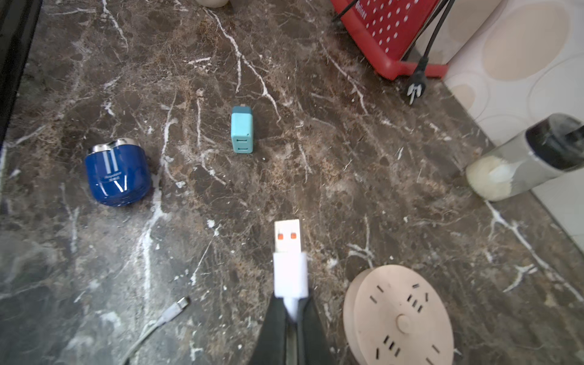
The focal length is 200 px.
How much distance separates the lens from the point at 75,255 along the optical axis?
208 millimetres

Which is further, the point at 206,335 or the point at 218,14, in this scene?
the point at 218,14

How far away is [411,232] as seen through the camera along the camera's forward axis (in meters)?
0.270

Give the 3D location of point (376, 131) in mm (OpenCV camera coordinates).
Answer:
(141, -77, 338)

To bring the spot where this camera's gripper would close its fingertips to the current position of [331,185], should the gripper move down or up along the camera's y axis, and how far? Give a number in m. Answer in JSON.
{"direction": "up", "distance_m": 0.046}

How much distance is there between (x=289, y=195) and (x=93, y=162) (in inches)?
8.59

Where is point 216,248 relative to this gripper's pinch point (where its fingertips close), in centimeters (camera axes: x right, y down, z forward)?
(-8.5, 1.9, 13.4)

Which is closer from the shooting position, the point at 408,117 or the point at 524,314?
the point at 524,314

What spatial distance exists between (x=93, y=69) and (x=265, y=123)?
0.277m

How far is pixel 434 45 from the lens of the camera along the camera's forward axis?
0.370m

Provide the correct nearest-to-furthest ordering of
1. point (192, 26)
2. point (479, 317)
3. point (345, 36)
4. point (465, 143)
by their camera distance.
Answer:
point (479, 317) → point (465, 143) → point (192, 26) → point (345, 36)

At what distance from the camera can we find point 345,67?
1.310 feet

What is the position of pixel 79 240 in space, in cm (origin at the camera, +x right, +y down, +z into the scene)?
(-22.3, 5.8, 21.4)

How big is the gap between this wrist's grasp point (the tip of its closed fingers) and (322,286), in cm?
14.8

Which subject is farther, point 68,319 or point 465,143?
point 465,143

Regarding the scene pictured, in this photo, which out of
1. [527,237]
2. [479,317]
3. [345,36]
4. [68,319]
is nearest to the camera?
[68,319]

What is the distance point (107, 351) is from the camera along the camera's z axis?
7.12 inches

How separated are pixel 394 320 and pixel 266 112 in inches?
11.55

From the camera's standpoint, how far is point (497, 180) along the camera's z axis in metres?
0.284

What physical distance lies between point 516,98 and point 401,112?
0.661 feet

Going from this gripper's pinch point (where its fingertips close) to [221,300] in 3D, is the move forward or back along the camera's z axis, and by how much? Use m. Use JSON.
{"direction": "forward", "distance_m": 0.113}

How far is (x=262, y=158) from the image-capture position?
0.287 meters

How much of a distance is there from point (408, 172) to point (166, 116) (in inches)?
14.49

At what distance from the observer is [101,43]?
338 mm

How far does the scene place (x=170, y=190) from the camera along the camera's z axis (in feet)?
0.820

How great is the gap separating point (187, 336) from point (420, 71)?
1.586ft

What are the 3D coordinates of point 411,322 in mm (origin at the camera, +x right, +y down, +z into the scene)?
(117, 127, 197)
